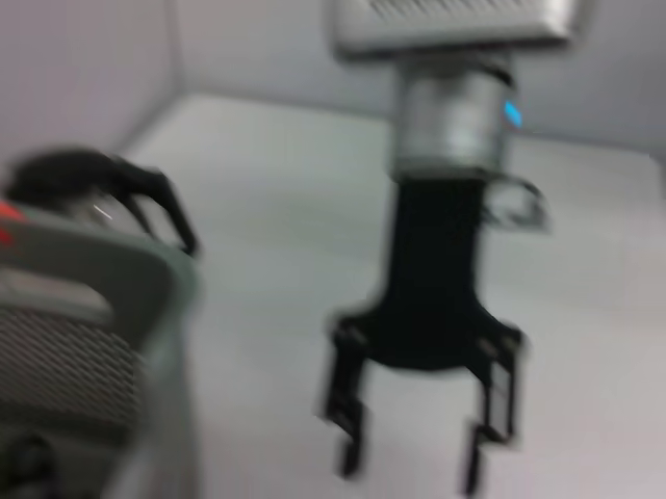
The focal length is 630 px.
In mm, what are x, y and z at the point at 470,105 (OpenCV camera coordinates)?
(60, -62, 265)

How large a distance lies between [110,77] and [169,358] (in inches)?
19.40

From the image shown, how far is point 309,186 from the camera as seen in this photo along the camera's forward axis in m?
0.678

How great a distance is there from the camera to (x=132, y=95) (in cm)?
70.7

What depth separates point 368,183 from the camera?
68.1 centimetres

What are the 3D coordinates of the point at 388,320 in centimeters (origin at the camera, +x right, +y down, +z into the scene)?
(2.8, 3.0, 28.6)

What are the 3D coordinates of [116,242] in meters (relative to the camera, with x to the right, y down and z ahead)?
(-0.101, -0.005, 0.308)

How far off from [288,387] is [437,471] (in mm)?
122

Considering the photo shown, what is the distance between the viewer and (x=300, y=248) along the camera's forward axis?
0.598 meters

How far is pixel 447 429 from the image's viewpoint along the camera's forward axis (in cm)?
44.7

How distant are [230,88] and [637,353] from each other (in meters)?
0.565

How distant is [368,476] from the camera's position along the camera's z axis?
1.374ft

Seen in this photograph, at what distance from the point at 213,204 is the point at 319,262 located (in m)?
0.144

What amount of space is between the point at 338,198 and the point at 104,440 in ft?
1.112

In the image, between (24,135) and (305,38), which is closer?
(24,135)

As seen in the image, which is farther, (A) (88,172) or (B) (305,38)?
(B) (305,38)

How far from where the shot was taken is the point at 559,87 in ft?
2.312

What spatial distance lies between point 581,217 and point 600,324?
0.147 metres

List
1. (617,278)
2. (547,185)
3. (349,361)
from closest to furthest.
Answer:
(349,361), (617,278), (547,185)

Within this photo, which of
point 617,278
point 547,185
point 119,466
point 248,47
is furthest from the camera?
point 248,47

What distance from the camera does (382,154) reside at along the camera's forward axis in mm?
727

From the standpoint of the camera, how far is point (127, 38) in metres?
0.680

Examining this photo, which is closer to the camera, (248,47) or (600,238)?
(600,238)
